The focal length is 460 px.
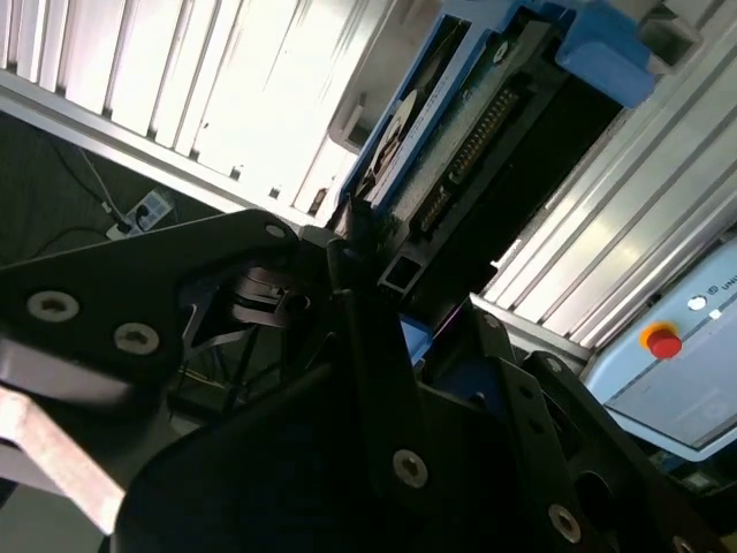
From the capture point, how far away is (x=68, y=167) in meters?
1.302

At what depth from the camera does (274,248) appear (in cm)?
10.3

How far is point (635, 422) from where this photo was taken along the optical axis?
0.543 meters

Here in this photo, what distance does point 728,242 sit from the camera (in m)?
0.424

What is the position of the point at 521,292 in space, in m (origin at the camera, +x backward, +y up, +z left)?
(-0.492, -0.019, -0.167)

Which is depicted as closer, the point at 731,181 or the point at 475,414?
the point at 475,414

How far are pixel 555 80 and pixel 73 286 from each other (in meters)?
0.094

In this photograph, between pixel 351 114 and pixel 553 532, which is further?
pixel 351 114

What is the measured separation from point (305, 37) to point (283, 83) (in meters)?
0.041

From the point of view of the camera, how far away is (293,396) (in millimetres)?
75

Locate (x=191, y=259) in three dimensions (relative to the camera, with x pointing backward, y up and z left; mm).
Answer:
(-87, 3, 33)

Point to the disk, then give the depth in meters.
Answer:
(461,128), 0.108 meters

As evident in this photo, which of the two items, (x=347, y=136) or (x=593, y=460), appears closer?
(x=593, y=460)

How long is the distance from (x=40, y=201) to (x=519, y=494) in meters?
1.649

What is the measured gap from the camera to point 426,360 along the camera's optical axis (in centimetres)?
12.7

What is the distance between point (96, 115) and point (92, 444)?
42.6 centimetres

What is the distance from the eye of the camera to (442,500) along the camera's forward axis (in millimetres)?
63

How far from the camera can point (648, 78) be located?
85 millimetres
